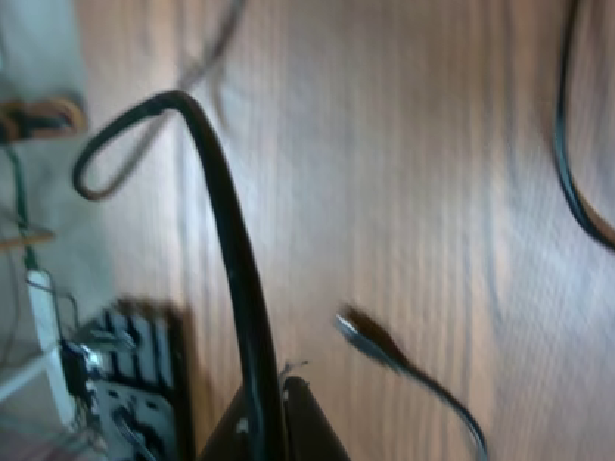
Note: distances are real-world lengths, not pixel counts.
distance between the spot at pixel (190, 201) and the spot at pixel (12, 94) - 137.7 cm.
viewer distance to the spot at pixel (6, 177) - 148.0 cm.
farthest of the spot at pixel (270, 58) and the spot at pixel (506, 67) - The spot at pixel (270, 58).
sensor-to-spot at pixel (513, 37) distance - 22.0 cm.
lens-to-spot at pixel (12, 94) distance - 135.9 cm.
